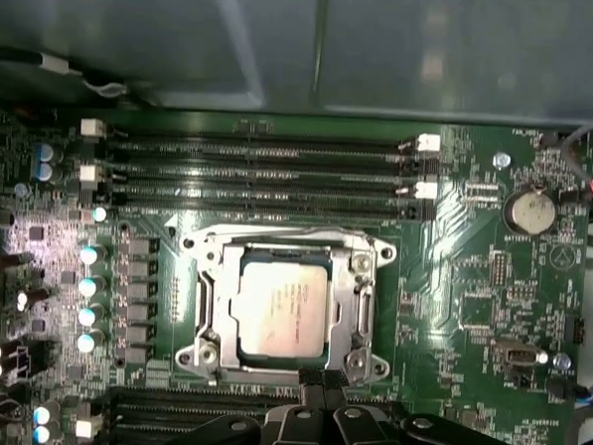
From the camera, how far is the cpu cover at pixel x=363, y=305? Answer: 18.0cm.
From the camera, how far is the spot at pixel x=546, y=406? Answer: 18.6cm.
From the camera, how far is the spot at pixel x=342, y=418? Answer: 11.0cm.
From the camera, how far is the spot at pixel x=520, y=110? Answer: 17.0cm.
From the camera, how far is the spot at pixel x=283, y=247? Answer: 18.1cm.
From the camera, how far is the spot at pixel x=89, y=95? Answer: 17.7cm.
